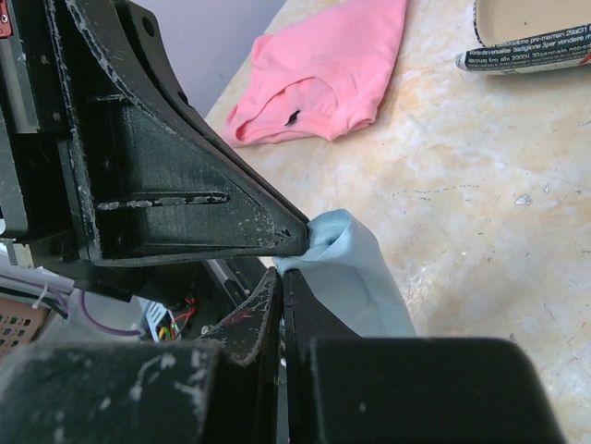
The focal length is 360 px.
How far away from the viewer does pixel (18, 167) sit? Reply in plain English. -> I'd estimate 12 centimetres.
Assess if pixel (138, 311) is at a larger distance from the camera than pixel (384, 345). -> Yes.
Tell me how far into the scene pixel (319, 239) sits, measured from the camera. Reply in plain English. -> About 14 centimetres from the camera.
